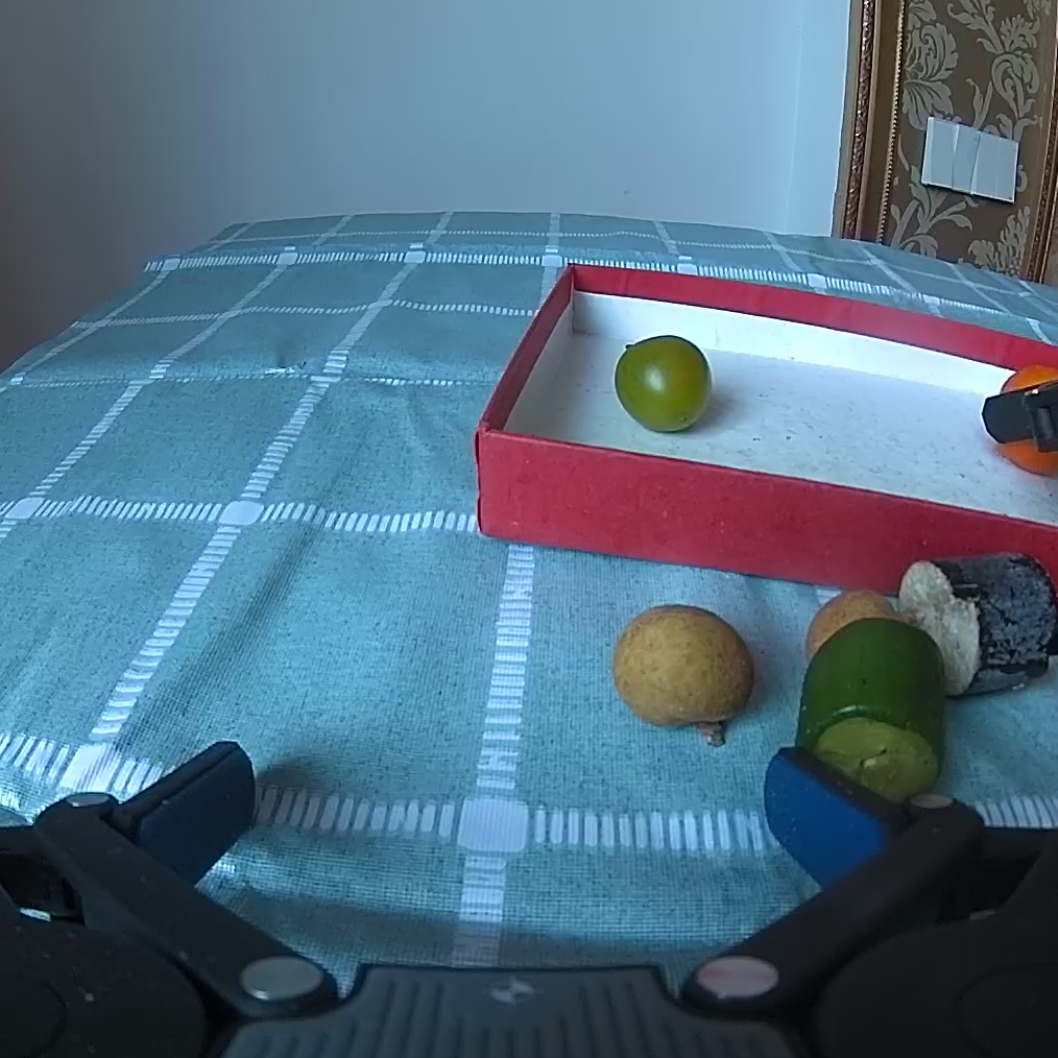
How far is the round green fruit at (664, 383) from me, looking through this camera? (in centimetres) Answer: Roughly 26.0 centimetres from the viewpoint.
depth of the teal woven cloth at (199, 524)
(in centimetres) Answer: It's 23.3 centimetres away.
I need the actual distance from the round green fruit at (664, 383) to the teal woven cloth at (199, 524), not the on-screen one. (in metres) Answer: About 0.161 metres, straight-line.
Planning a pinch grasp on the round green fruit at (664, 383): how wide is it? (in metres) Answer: Somewhere near 0.034 metres.
